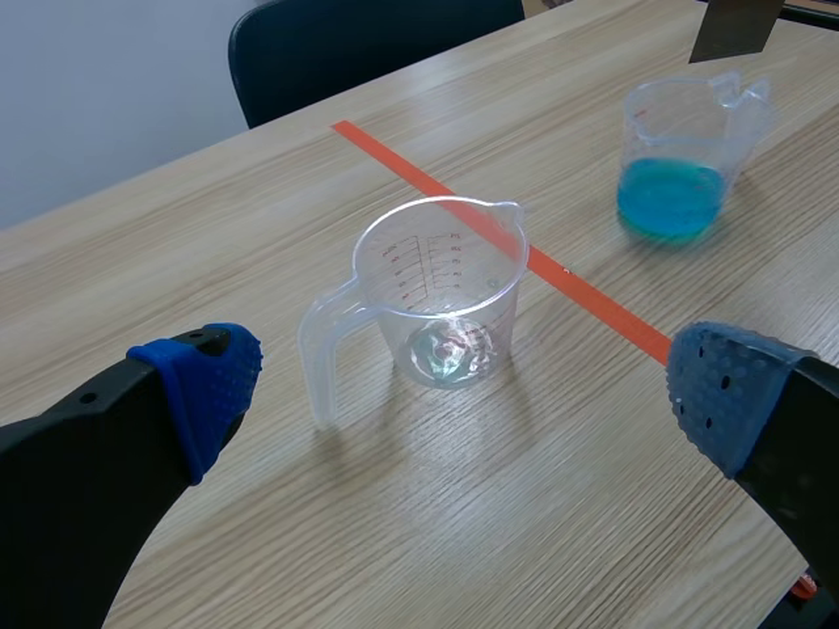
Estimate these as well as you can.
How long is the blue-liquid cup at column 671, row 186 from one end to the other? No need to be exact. 117 millimetres
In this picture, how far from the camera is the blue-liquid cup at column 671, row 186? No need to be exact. 359 millimetres
